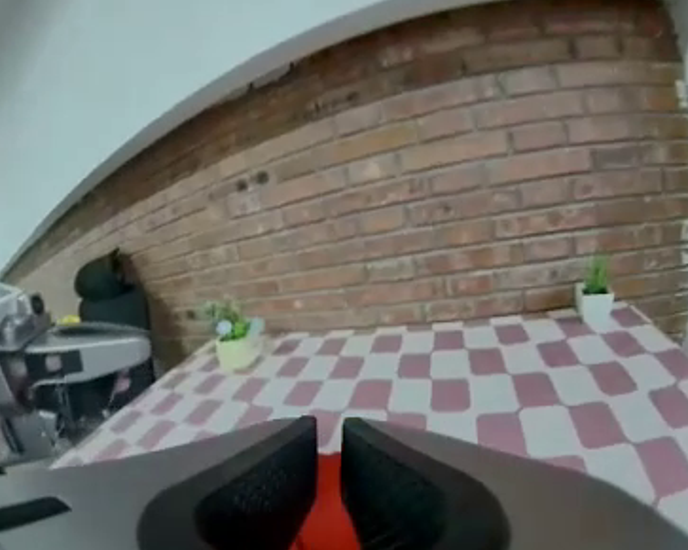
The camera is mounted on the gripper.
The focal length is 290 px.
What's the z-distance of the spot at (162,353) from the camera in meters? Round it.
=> Around 1.10 meters
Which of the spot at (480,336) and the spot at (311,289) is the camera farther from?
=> The spot at (311,289)
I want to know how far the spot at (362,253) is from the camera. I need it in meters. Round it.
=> Around 0.70 meters
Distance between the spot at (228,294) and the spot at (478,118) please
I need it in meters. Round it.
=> Around 0.83 meters
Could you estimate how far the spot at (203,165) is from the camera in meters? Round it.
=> Around 0.76 meters
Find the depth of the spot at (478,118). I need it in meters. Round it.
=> Around 0.53 meters
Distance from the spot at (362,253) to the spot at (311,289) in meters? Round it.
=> Around 0.18 meters
